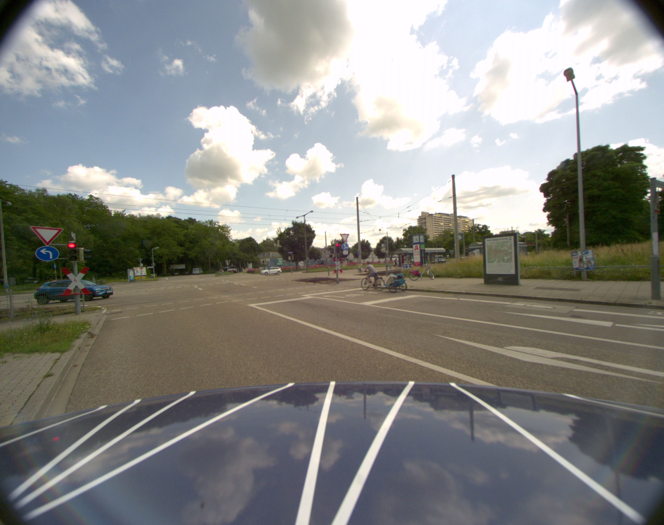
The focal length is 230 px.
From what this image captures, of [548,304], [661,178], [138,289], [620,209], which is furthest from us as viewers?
[620,209]

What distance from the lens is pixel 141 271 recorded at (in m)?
48.4

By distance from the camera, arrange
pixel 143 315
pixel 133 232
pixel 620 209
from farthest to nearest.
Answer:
1. pixel 133 232
2. pixel 620 209
3. pixel 143 315

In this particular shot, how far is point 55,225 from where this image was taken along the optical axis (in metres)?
37.9

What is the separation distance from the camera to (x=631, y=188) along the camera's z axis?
37.6m

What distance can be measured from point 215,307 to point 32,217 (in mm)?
46548

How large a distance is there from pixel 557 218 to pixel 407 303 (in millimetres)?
54063

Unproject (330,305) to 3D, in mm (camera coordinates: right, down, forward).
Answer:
(-99, 1603, 9267)

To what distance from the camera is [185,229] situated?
77.4 metres

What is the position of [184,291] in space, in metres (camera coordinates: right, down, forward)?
(-11.37, 2.03, 17.82)

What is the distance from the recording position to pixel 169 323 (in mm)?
7796

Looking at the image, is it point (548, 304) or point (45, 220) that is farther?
point (45, 220)

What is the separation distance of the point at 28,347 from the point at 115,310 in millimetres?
7627

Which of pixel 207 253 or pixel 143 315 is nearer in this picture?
pixel 143 315

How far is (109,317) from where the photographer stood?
10.0 m

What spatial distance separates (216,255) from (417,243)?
71.5 m

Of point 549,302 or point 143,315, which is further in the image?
point 143,315

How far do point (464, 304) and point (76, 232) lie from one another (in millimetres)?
66028

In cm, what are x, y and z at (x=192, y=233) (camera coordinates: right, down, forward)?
(-4393, -979, 7242)

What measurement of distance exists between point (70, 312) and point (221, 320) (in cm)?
923

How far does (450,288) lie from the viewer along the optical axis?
39.6 ft

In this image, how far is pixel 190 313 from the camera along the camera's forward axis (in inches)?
374

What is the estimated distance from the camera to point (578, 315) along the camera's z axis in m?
6.21
